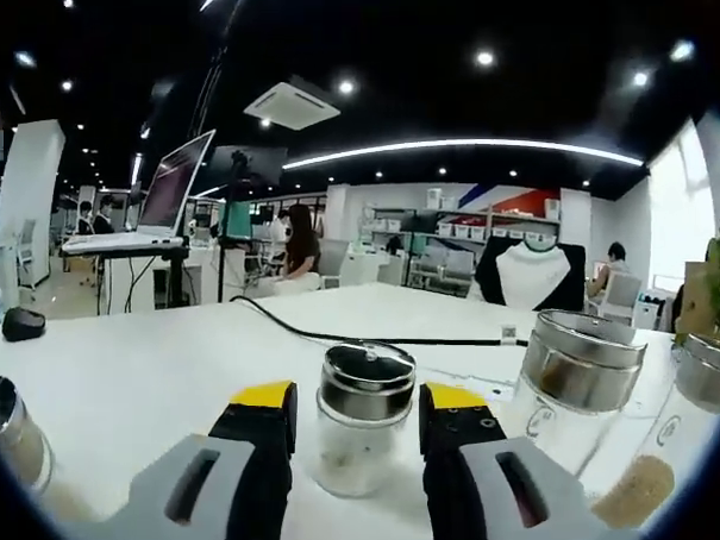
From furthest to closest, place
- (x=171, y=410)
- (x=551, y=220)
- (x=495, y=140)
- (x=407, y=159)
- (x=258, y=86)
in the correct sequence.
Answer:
(x=407, y=159)
(x=551, y=220)
(x=495, y=140)
(x=258, y=86)
(x=171, y=410)

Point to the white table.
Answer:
[146,362]

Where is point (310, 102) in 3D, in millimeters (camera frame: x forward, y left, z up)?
(2368, 566, 1912)

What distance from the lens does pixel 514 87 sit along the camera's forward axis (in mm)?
1871

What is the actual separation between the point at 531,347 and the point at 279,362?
25.4cm

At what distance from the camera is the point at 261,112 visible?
99.28 inches

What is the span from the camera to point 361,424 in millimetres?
91

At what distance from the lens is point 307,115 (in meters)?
2.698

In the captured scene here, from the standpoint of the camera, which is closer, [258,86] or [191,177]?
[191,177]

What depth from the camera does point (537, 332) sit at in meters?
0.070

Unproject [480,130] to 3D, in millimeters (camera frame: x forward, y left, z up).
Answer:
(3103, -1846, 2151)

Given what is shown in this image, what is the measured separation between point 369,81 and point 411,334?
3066 millimetres

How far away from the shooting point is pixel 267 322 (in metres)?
0.380

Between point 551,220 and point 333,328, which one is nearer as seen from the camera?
point 333,328

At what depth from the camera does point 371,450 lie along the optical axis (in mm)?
93

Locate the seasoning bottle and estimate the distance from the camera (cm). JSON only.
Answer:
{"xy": [363, 420], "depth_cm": 9.1}

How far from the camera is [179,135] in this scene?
10.424 ft

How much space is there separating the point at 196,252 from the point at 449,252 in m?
3.736

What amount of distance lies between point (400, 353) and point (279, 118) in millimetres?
3483
